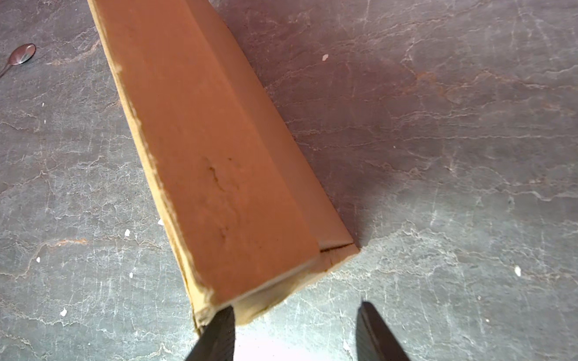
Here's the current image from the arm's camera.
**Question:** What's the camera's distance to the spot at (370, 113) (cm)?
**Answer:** 27.1 centimeters

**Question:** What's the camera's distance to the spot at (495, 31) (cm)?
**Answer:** 24.4 centimeters

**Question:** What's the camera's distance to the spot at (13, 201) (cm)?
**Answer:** 42.0 centimeters

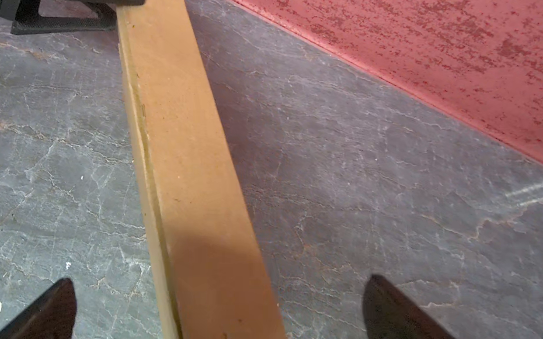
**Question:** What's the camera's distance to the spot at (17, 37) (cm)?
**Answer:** 30.5 centimeters

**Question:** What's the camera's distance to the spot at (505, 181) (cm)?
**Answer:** 51.4 centimeters

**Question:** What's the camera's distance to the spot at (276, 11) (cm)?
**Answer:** 48.7 centimeters

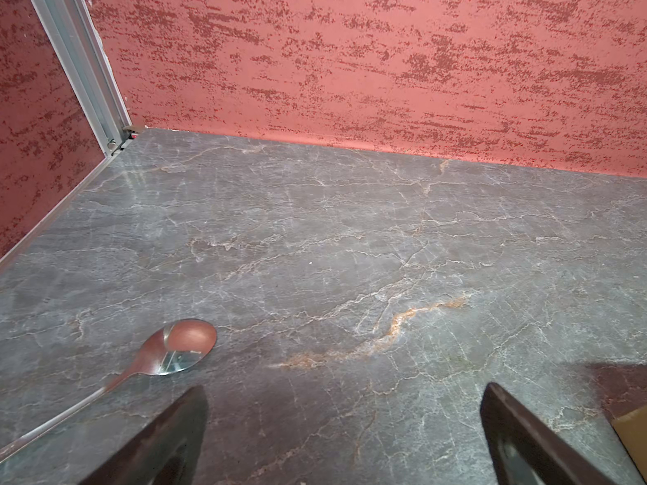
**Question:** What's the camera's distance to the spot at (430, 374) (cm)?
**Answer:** 19.6 centimeters

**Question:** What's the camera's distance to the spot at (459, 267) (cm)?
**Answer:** 26.8 centimeters

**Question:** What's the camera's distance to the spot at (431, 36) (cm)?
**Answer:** 34.1 centimeters

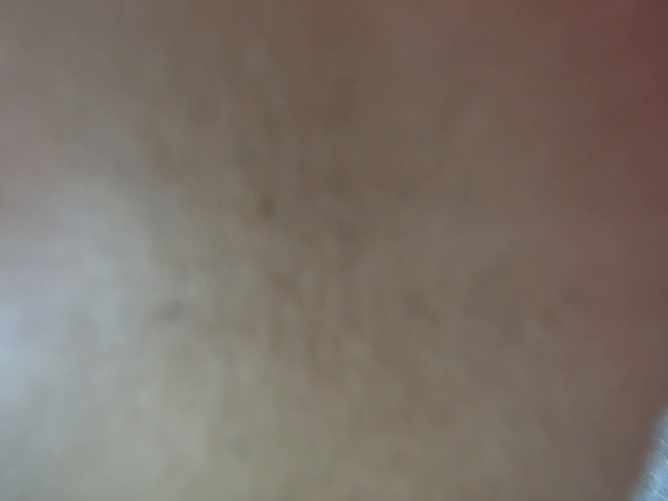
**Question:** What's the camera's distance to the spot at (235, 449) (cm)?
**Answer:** 1.9 centimeters

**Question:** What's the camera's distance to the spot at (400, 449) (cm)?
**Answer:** 2.1 centimeters

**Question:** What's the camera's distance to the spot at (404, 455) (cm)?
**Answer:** 2.1 centimeters

